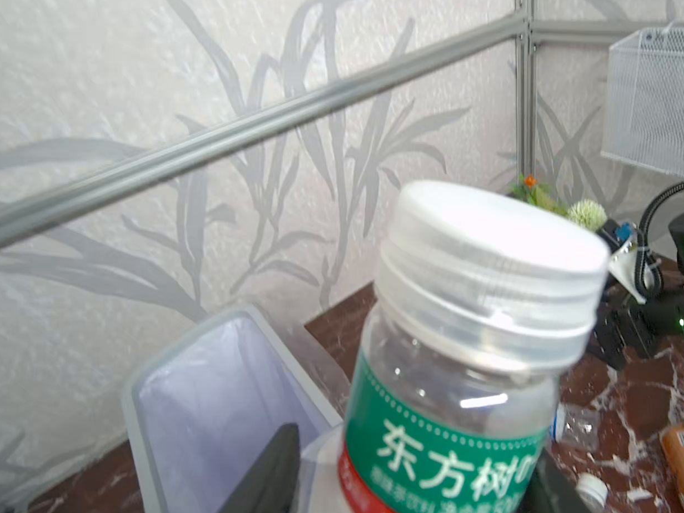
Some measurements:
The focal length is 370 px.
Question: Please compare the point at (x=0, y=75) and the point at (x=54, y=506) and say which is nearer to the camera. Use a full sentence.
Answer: Comparing the point at (x=0, y=75) and the point at (x=54, y=506), the smaller distance from the camera belongs to the point at (x=0, y=75).

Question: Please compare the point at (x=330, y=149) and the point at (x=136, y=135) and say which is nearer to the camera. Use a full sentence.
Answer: Comparing the point at (x=330, y=149) and the point at (x=136, y=135), the smaller distance from the camera belongs to the point at (x=136, y=135).

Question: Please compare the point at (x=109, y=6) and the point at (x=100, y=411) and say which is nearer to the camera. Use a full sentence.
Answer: Comparing the point at (x=109, y=6) and the point at (x=100, y=411), the smaller distance from the camera belongs to the point at (x=109, y=6).

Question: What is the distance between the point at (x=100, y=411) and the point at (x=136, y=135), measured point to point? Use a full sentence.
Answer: Going straight from the point at (x=100, y=411) to the point at (x=136, y=135) covers 44.6cm.

